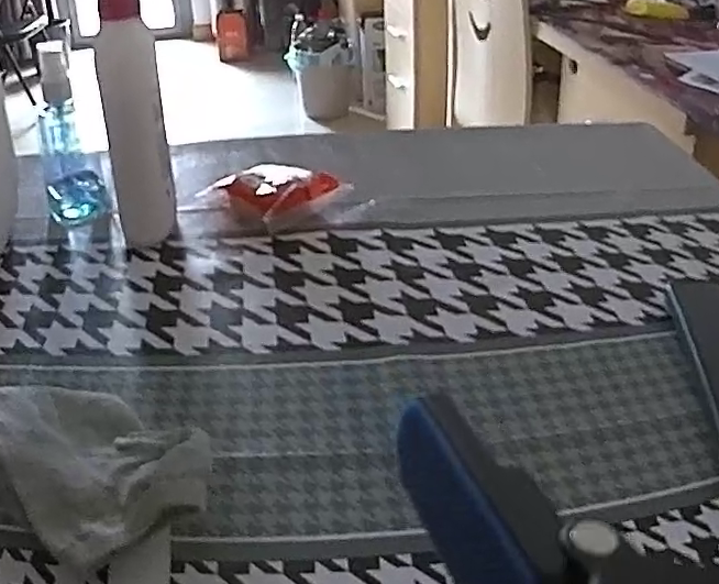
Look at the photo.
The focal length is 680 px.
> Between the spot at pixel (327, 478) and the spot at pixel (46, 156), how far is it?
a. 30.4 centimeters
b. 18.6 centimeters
a
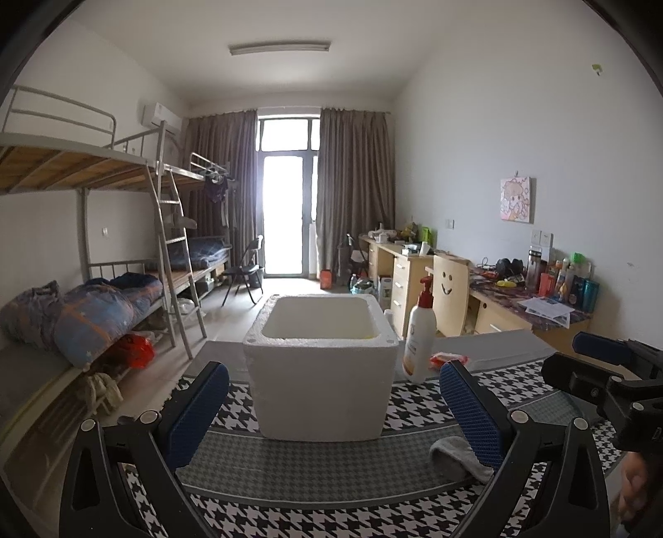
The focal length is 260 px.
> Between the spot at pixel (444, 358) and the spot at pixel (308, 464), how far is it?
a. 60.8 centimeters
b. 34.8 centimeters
b
